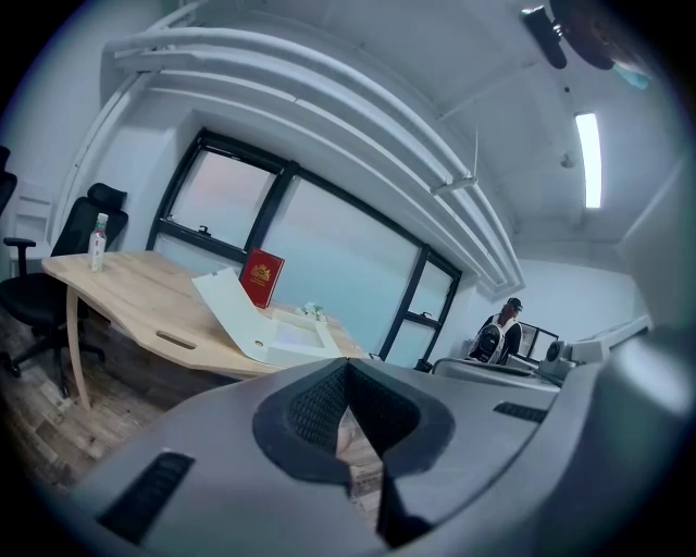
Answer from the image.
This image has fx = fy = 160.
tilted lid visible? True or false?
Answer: true
